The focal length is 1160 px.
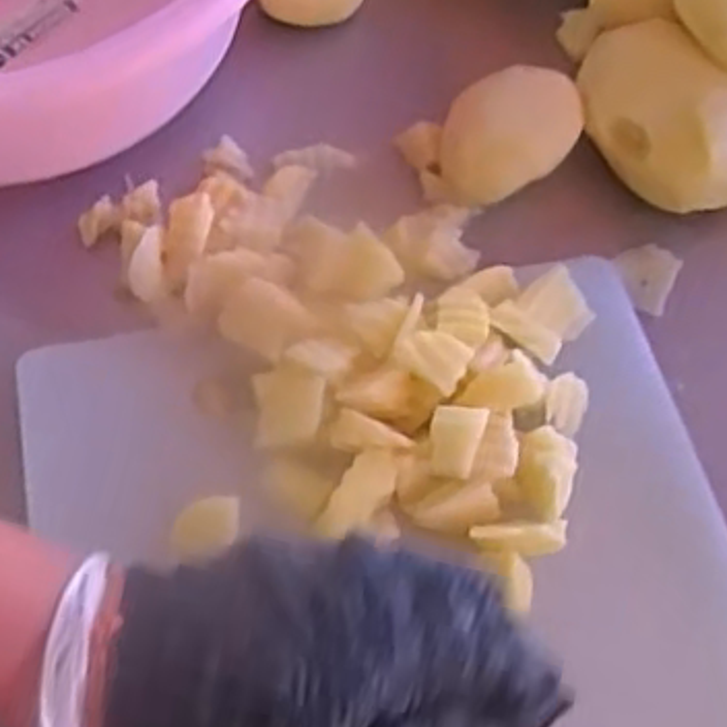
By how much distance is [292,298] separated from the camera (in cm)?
45.9

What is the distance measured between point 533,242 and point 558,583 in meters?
0.17

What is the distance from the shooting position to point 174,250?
0.49 metres

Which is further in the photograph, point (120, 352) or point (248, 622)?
point (120, 352)

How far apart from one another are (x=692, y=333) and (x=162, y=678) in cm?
29.6

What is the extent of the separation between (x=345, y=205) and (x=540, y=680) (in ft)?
0.86

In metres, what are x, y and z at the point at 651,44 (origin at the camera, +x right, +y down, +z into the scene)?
(0.127, -0.142, 0.520)

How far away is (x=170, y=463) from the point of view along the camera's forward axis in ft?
1.50

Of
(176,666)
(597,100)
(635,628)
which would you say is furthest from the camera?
(597,100)

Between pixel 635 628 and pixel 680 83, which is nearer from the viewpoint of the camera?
pixel 635 628

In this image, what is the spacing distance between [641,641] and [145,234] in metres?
0.25

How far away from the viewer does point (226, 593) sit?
0.30 m

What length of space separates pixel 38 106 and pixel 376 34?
21.2cm

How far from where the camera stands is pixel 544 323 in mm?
466

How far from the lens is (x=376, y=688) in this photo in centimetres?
28.5

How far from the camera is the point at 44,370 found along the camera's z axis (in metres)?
0.46

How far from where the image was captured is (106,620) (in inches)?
11.17

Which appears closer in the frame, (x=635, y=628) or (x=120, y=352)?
(x=635, y=628)

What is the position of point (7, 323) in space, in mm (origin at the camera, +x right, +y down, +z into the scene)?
(-155, -17, 494)

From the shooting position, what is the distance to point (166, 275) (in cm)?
48.6

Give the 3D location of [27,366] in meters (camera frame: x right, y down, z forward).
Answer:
(-0.137, 0.001, 0.464)

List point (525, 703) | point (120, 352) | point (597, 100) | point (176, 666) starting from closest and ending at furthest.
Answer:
1. point (176, 666)
2. point (525, 703)
3. point (120, 352)
4. point (597, 100)

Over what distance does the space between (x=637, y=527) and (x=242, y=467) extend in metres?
0.15
